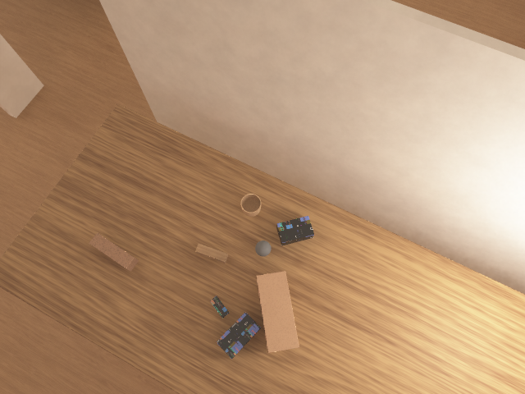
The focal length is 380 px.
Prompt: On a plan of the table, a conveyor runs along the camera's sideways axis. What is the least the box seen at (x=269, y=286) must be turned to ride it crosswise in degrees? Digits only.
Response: 10

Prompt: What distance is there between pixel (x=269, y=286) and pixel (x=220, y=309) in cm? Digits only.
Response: 15.0

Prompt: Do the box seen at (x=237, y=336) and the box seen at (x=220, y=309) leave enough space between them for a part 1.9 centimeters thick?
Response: Yep.

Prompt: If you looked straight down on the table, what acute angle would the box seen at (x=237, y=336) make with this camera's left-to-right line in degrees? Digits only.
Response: 45

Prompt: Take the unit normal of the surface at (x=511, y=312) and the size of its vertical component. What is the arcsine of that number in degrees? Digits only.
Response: 90

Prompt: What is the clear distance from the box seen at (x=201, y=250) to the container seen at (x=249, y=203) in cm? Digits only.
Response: 11.4

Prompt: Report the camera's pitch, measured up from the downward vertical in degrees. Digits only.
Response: 21

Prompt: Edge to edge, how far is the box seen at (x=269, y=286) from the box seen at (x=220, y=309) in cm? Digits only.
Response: 7.6

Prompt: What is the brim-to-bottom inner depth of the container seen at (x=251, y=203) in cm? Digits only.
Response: 3.3

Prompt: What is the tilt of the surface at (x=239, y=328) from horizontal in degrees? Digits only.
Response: 0

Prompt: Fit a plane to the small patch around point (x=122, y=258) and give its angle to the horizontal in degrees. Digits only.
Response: 0

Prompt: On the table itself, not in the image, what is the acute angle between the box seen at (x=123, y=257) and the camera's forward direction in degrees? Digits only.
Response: 58

